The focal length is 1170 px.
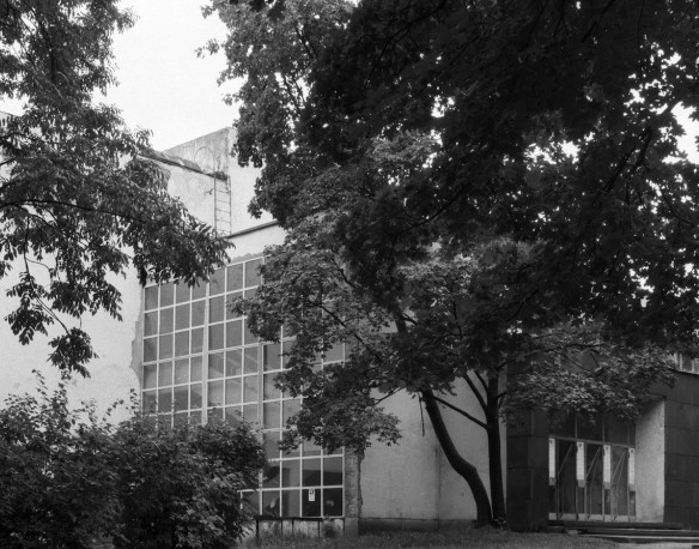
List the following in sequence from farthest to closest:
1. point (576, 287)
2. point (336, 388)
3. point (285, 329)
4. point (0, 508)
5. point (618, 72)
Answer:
point (285, 329), point (336, 388), point (0, 508), point (576, 287), point (618, 72)

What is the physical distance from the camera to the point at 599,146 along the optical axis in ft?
39.6

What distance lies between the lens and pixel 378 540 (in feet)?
85.9

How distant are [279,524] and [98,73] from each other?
1541 centimetres

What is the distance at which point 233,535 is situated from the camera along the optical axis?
21.1 meters

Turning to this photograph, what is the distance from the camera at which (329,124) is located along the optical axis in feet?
38.1

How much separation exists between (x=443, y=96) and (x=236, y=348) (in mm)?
24218

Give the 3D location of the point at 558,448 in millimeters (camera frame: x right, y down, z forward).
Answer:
(5707, 4757, 31928)

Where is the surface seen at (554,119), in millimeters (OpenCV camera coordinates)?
(1976, -1491, 11270)

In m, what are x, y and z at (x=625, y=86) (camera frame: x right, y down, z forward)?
(2.23, -1.52, 9.48)

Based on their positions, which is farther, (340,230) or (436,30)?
(340,230)

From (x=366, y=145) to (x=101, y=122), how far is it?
21.3 ft

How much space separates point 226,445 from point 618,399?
28.3 feet

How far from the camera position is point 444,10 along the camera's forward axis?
1023 cm

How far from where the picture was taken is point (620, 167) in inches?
472

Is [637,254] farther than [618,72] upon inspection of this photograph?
Yes

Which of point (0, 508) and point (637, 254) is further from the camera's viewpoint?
point (0, 508)

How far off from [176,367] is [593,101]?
2837 centimetres

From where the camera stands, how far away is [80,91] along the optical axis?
18686 mm

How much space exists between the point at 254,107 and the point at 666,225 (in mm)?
13365

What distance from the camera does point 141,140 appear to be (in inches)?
723

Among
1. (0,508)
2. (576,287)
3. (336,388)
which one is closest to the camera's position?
(576,287)

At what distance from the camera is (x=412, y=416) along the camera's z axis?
31266 mm
